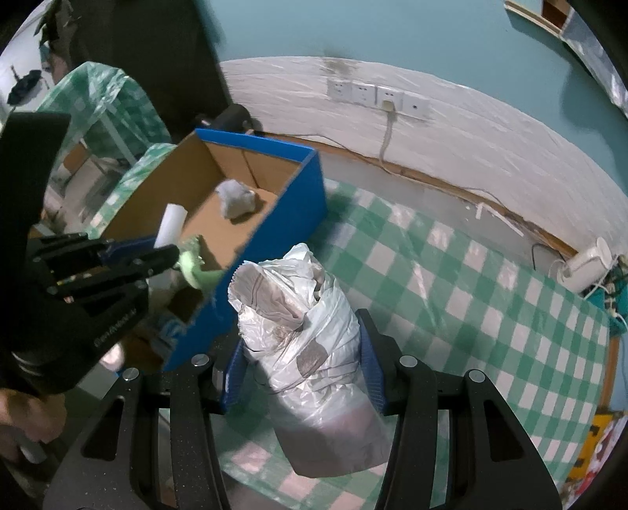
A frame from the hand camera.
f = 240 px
how far away is the green-and-white checked tablecloth at column 471, row 314 from the camera in this shot
In inches, please. Answer: 9.7 in.
Is the spot at pixel column 119, row 132 less than 9.9 in from the camera? (Y/N) Answer: N.
The spot at pixel column 187, row 309 — depth in inches? Answer: 11.8 in.
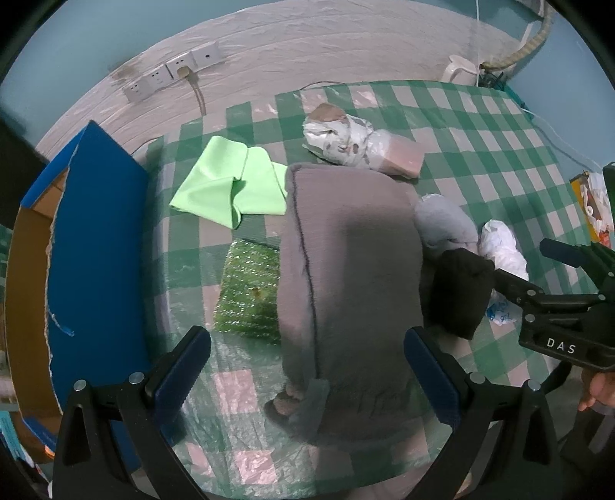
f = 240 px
how far away is the grey folded blanket at column 346, row 269 from the camera in this shot
In inches, please. Answer: 5.8 in.
Is the spot at pixel column 412, row 318 less than 2 in from the camera? (Y/N) Answer: N.
The spot at pixel column 399, row 179 — depth in inches? Answer: 8.5 in.
